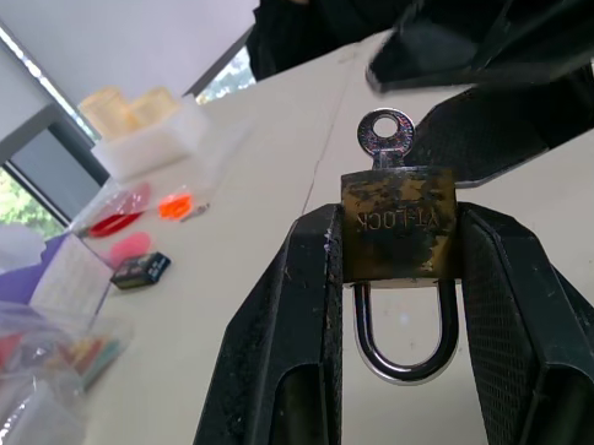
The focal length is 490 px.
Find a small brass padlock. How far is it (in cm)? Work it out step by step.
Location: (398, 207)
Edge pixels: (394, 111), (406, 383)
Size in pixels = √((406 - 394)² + (383 - 111)²) = 272 px
Physical size ≈ 5.6 cm
Depth = focal length × physical size / size in pixels = 490 × 5.6 / 272 = 10.1 cm
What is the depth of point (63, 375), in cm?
29.3
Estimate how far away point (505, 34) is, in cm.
7.6
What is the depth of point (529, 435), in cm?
6.3
